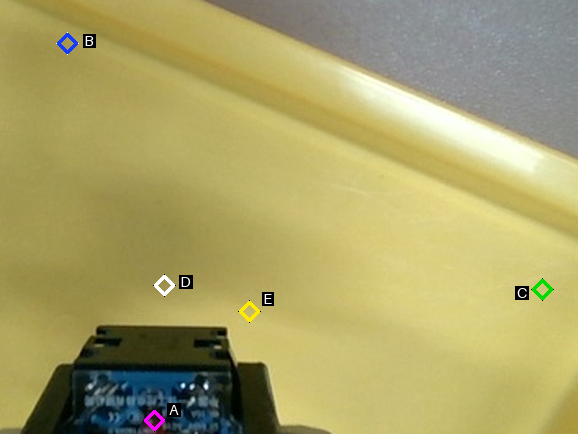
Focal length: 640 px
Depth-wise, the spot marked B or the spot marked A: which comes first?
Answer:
The spot marked A.
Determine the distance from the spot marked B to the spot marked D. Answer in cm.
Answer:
9.1 cm.
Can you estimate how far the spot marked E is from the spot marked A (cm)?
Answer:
10.2 cm.
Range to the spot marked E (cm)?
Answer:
23.1 cm.
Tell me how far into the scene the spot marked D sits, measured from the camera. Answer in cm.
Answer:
22.7 cm.
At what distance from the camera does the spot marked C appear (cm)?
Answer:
23.0 cm.
